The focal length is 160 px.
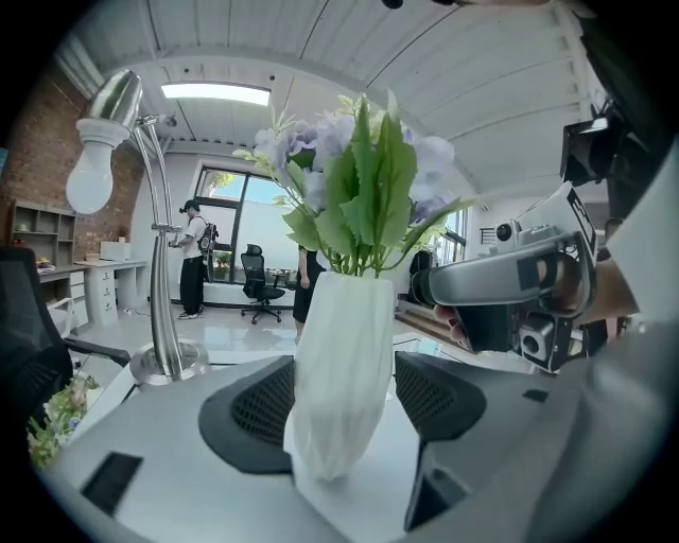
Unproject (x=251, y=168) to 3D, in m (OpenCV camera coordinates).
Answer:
(-1.628, -1.925, 2.374)

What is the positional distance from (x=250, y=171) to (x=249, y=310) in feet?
8.406

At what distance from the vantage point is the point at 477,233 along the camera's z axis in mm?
5524

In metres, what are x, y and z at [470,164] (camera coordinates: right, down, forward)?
(1.997, -1.696, 1.797)

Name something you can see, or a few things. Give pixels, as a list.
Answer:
- white faceted vase [341,360]

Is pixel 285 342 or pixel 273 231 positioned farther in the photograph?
pixel 273 231

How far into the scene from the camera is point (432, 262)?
385.5cm

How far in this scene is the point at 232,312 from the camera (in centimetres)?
234.5

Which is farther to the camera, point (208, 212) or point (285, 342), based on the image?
point (208, 212)

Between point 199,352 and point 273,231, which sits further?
point 273,231

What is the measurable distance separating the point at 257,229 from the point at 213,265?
1.067 m

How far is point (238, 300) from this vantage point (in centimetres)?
253.8

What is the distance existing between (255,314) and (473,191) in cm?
413.9

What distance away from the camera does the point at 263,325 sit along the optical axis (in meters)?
2.153

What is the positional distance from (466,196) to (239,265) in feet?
14.873

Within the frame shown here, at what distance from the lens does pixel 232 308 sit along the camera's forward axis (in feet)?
8.203

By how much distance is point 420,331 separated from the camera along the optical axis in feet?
8.943

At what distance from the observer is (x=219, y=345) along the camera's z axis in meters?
1.430
